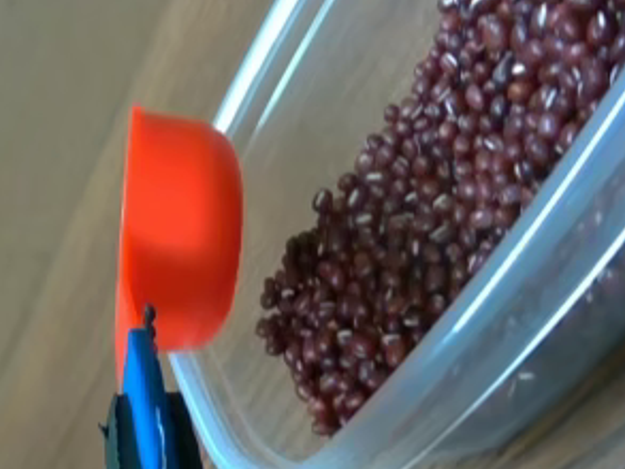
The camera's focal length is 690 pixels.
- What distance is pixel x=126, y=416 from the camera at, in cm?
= 9.0
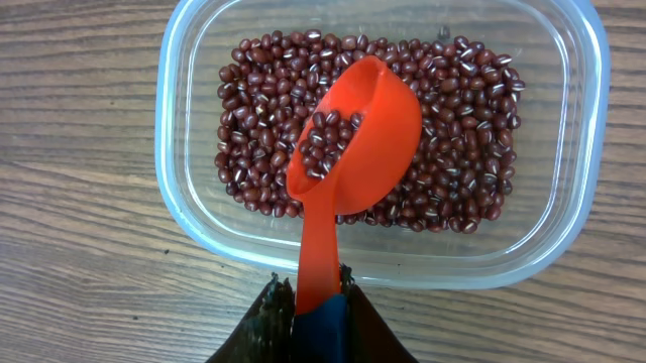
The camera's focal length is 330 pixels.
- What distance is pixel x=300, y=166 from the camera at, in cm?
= 15.0
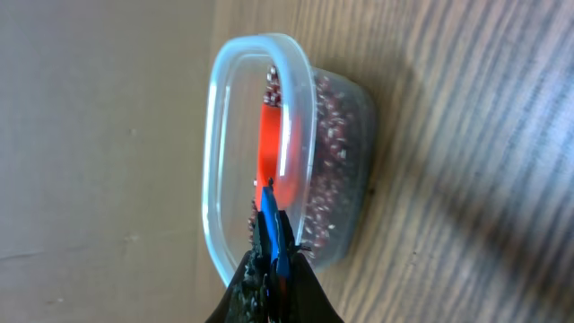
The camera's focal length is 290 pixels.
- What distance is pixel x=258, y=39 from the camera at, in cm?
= 14.6
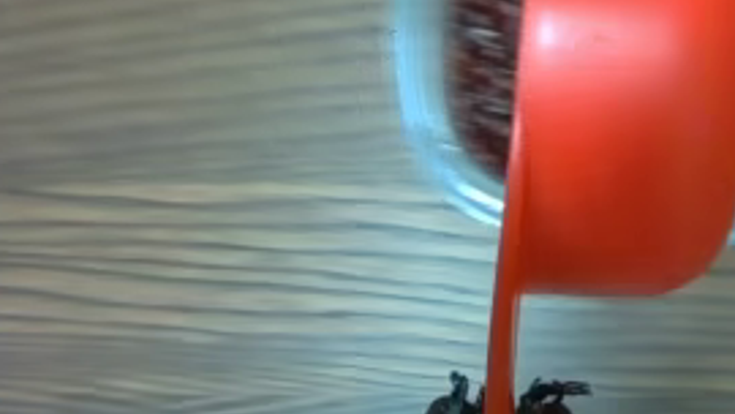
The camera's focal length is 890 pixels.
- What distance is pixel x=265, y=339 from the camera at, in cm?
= 31.9
